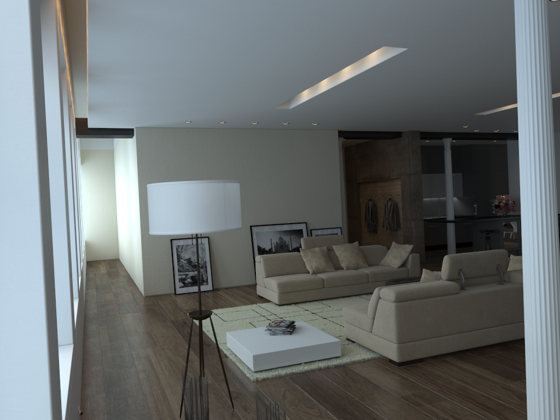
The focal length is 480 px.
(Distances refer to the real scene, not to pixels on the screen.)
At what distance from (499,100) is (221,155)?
190 inches

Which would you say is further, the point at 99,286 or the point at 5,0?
the point at 99,286

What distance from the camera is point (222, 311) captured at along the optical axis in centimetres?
697

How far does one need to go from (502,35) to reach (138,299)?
21.9ft

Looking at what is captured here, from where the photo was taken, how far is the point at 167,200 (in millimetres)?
3389

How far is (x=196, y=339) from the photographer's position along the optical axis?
5.64 meters

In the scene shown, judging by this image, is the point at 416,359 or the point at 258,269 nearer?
the point at 416,359

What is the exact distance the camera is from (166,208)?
3.39m

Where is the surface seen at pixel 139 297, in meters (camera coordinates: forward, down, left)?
(8.51, 1.54, 2.46)

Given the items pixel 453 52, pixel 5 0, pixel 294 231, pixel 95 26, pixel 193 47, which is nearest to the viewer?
pixel 5 0

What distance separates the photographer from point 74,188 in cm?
661

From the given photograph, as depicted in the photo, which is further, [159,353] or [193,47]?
[159,353]

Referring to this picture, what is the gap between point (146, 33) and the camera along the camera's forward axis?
4.01 meters

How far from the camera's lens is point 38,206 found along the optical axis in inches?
58.7

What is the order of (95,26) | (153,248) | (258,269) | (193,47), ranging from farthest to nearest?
1. (153,248)
2. (258,269)
3. (193,47)
4. (95,26)

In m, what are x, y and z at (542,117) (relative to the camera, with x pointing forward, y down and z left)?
(2.44, -0.46, -1.32)

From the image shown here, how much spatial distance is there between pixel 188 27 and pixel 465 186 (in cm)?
1233

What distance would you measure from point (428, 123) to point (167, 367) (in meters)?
7.22

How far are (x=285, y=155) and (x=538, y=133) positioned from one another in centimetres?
725

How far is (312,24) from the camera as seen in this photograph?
3983 millimetres

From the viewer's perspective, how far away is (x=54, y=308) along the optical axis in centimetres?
178

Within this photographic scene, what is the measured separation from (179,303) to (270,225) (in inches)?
97.5

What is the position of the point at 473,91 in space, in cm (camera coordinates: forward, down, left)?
(690, -168, -275)
